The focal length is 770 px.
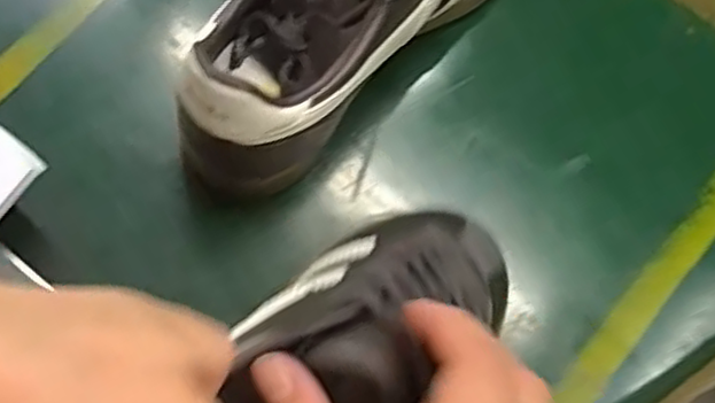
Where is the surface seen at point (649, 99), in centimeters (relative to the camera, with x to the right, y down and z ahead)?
(16.3, -5.7, 45.4)

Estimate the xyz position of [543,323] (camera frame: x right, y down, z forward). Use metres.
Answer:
(0.096, 0.064, 0.407)

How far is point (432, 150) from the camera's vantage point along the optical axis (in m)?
0.43

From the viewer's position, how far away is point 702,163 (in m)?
0.45

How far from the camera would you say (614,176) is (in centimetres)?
44.0

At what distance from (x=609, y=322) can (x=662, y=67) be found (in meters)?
0.15

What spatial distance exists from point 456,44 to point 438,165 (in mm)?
72

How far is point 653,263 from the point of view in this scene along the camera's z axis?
42.6cm

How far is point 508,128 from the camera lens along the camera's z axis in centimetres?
43.9

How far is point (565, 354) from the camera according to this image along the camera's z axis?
403mm

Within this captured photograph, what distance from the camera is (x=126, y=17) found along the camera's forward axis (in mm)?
431

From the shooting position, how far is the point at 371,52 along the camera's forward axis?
0.37 m

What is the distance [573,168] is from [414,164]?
90 mm

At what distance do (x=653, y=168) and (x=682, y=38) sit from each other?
8.3 centimetres

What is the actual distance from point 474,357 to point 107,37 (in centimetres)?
30.7

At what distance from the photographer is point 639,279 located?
0.42m

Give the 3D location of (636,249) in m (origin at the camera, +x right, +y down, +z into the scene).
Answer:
(0.149, 0.027, 0.428)

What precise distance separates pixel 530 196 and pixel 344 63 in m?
0.14
